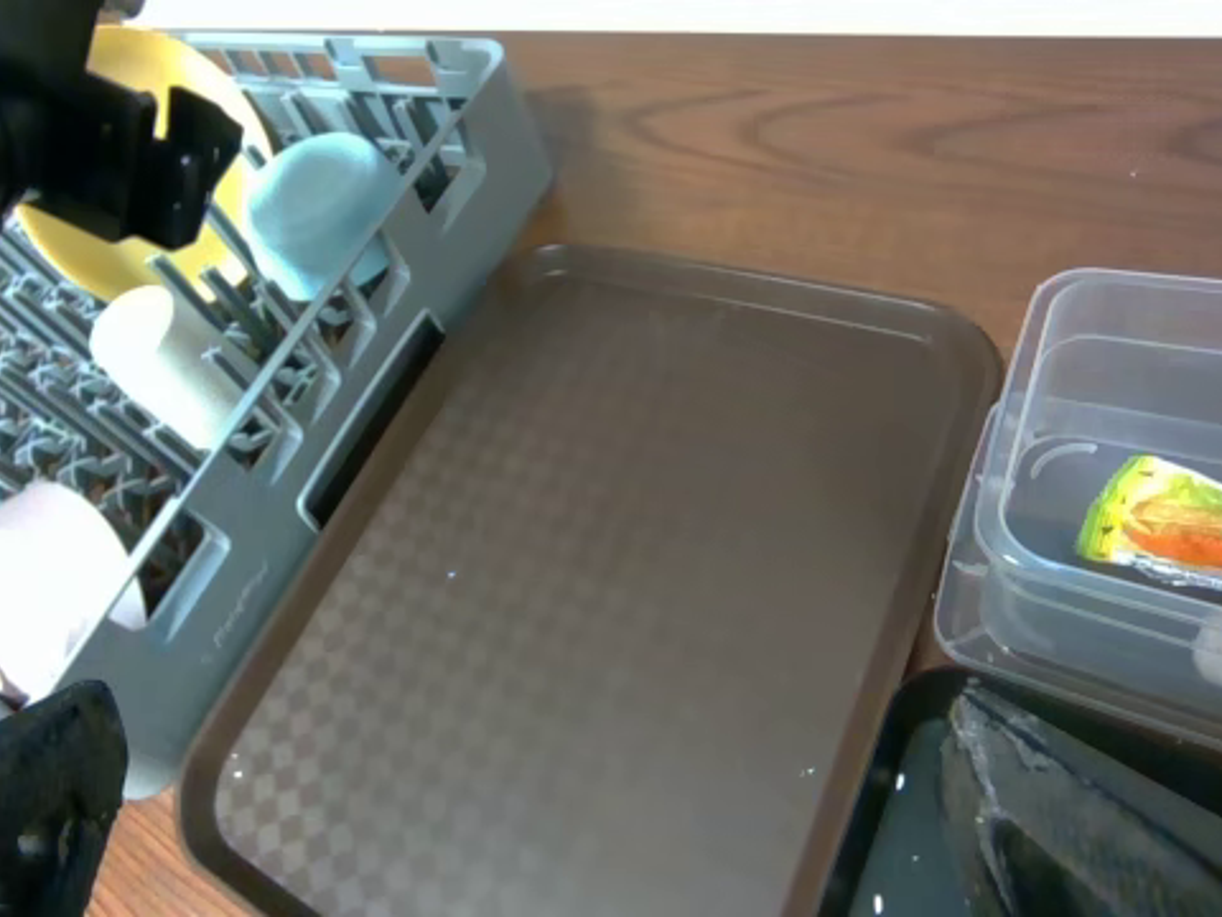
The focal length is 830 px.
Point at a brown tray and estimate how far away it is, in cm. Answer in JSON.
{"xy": [540, 724], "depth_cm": 38.6}
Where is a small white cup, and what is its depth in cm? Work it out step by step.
Location: (156, 334)
Edges: (138, 403), (203, 318)
Size in the image = sqrt((203 - 138)^2 + (403 - 318)^2) = 107 px
True size: about 6.1 cm
Depth = focal length * true size / size in the image = 830 * 6.1 / 107 = 47.3 cm
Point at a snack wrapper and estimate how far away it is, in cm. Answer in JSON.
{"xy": [1174, 526], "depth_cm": 32.5}
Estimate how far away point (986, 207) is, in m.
0.465
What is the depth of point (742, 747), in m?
0.355
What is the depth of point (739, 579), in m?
0.394
